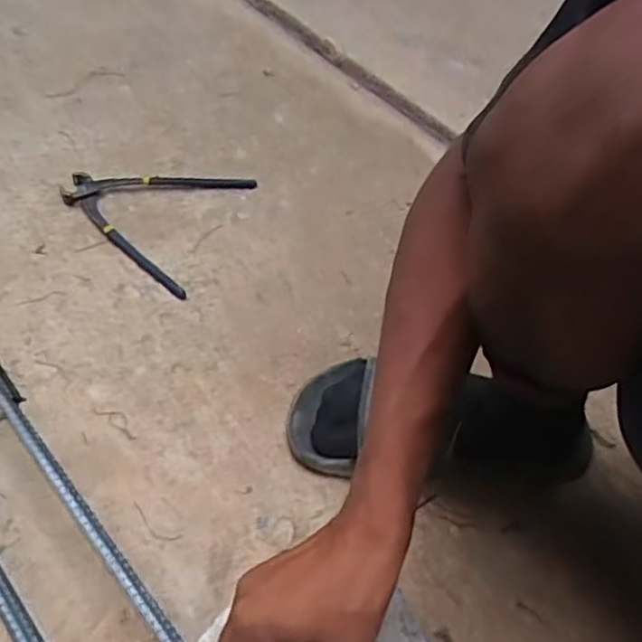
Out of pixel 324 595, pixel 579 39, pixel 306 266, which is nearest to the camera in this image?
pixel 579 39

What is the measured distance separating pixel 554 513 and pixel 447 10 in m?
0.771

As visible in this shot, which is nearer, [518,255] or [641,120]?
[641,120]

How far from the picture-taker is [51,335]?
666 mm

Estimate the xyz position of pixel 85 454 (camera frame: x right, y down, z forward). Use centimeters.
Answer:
(-20.5, 11.6, 58.6)

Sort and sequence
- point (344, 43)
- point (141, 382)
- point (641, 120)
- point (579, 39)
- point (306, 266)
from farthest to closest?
point (344, 43)
point (306, 266)
point (141, 382)
point (579, 39)
point (641, 120)

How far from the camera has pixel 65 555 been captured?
540 mm

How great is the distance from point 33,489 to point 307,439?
0.770ft

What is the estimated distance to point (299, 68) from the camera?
3.105 feet

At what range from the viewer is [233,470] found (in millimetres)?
590

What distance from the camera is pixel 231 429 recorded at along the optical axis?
0.611 meters

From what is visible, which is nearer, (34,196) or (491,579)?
(491,579)

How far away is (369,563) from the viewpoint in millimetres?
357

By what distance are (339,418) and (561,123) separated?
0.400 m

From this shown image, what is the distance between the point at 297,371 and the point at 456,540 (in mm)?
210

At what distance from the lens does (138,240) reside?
2.431ft

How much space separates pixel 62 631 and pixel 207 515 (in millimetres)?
135

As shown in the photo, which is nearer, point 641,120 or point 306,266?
point 641,120

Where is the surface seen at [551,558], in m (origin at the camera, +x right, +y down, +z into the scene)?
(0.194, 0.200, 0.568)

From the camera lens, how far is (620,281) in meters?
0.256

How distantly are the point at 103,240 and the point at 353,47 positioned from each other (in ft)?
1.570

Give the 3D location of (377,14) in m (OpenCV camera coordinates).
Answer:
(0.084, -0.453, 0.996)

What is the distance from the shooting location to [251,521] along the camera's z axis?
1.853 feet
